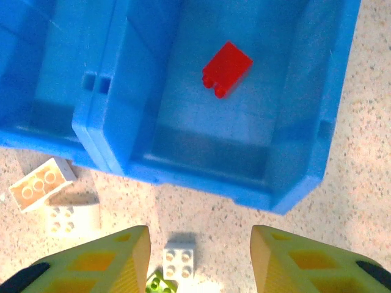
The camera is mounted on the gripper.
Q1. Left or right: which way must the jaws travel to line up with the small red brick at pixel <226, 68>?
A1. right

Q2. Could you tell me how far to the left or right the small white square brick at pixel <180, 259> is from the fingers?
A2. left 0.7 inches

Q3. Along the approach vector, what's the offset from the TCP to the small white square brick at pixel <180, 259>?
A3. 3.9 inches

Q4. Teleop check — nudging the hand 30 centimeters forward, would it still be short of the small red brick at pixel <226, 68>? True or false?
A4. false

